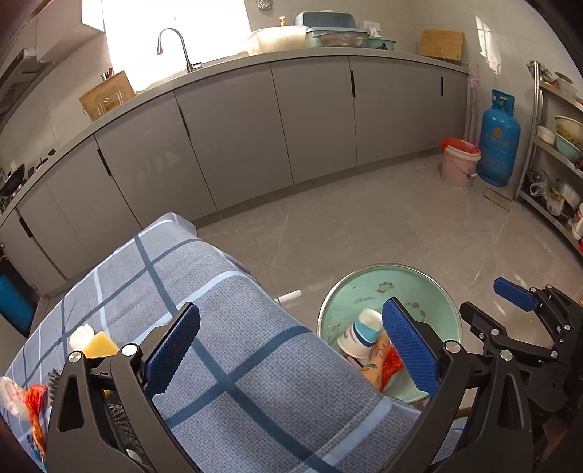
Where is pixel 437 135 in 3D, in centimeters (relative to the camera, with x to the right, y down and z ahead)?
(113.3, -78.5, 130.4)

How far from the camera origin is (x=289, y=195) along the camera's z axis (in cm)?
126.5

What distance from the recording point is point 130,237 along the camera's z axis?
1.023 meters

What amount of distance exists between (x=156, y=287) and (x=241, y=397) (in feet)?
0.599

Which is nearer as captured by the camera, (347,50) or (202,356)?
(202,356)

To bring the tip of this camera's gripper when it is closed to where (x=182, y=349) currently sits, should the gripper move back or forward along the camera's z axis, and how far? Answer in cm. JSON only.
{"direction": "back", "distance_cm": 4.5}

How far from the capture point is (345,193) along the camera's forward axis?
121.0 cm

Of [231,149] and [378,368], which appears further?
[231,149]

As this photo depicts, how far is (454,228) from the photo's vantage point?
2.893 feet

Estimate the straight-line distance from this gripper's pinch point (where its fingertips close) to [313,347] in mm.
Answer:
81

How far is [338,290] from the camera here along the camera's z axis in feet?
1.068

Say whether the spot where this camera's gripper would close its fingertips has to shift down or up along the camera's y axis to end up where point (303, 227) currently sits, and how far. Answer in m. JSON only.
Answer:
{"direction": "up", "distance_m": 0.087}

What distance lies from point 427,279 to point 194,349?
33.9 cm

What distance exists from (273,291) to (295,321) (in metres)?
0.633

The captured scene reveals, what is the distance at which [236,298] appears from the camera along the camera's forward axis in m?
0.225

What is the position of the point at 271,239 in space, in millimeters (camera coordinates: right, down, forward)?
(-81, 1, 1039)

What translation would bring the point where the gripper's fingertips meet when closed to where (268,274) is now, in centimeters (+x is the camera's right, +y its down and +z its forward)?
(-8.1, 10.7, 76.5)

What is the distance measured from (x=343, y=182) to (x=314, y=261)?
618 millimetres

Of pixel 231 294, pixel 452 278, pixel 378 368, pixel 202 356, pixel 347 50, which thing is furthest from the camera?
pixel 347 50

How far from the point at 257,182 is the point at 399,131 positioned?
94.8cm

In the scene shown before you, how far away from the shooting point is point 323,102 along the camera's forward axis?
3.128 feet

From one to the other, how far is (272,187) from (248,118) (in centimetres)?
39.6

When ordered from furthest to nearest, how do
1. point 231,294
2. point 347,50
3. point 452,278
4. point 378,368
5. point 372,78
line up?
1. point 372,78
2. point 347,50
3. point 452,278
4. point 378,368
5. point 231,294

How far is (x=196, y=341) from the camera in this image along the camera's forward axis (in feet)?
0.627

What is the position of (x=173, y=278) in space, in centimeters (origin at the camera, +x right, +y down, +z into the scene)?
(-14.7, 5.0, 25.7)

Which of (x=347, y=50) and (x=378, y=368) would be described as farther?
(x=347, y=50)

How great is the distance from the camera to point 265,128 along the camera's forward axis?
3.139 feet
